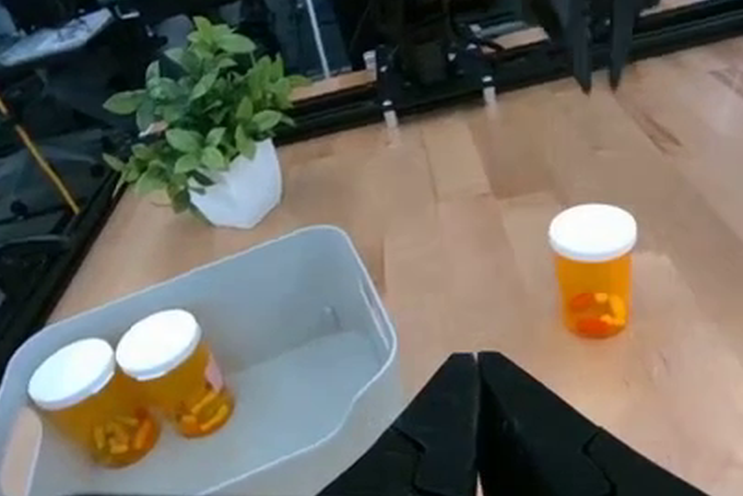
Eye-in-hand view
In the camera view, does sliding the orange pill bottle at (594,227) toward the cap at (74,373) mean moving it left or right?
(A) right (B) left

(B) left

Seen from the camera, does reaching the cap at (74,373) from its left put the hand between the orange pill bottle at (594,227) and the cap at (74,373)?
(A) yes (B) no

(B) no

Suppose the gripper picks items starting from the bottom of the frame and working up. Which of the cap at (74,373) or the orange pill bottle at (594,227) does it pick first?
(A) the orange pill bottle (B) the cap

(B) the cap

